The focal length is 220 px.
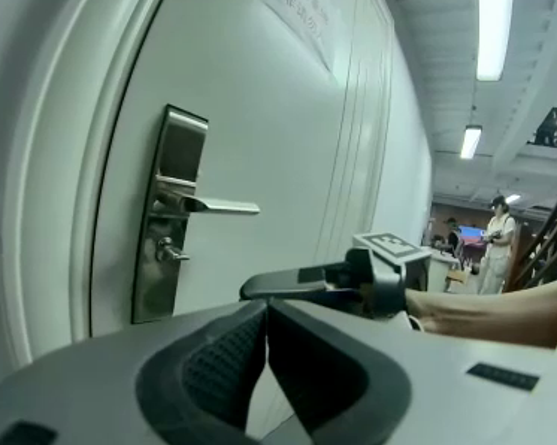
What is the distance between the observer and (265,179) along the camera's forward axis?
468mm

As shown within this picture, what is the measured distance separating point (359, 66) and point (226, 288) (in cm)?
87.2

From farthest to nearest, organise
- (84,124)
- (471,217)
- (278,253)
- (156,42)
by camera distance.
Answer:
(471,217)
(278,253)
(156,42)
(84,124)

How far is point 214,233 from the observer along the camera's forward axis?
399mm

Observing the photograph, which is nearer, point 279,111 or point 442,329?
point 442,329

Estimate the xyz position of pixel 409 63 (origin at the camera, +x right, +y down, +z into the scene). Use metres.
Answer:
(1.129, -1.289, 1.461)

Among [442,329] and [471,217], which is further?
[471,217]

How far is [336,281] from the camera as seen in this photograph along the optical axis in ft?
0.724

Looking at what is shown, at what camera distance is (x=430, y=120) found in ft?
9.067

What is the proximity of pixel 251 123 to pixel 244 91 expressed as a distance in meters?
0.062

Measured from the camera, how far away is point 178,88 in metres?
0.279

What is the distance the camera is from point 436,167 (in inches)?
149.49

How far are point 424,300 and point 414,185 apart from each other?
7.797ft

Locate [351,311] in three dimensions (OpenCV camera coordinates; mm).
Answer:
(68, 83, 202)

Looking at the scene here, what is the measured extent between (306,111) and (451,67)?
2.353 m

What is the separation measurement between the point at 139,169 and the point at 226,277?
267 millimetres

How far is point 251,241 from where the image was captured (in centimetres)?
48.0

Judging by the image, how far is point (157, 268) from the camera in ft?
1.035

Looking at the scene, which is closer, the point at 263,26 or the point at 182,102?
the point at 182,102

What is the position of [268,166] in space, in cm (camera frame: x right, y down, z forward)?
(-2.2, -11.9, 46.5)

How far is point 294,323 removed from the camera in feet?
0.299

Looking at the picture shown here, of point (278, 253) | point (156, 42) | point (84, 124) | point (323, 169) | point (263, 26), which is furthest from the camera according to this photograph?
point (323, 169)

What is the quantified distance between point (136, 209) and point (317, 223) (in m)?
0.511
